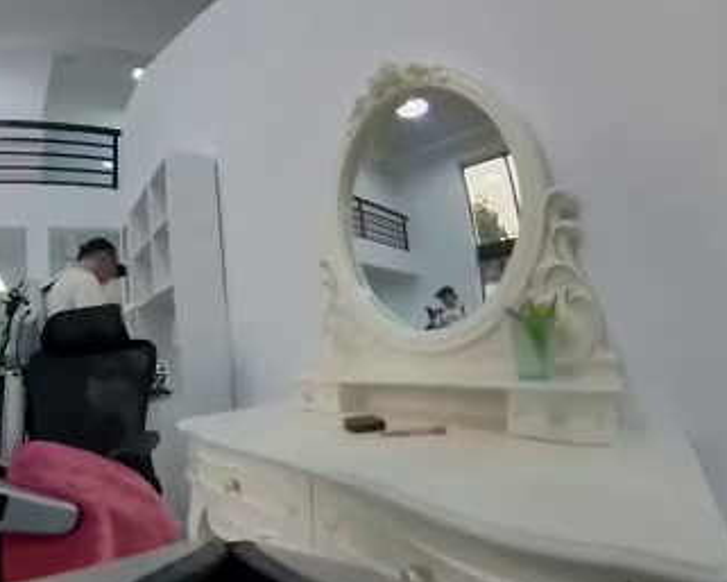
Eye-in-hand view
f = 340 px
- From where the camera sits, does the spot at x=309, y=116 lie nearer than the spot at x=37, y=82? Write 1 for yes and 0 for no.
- 1
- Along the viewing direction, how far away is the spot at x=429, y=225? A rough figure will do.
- 0.9 m.
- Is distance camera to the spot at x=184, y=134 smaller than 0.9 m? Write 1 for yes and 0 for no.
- 0
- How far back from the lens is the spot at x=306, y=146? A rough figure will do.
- 1.2 m.
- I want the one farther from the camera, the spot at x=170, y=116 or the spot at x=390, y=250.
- The spot at x=170, y=116.
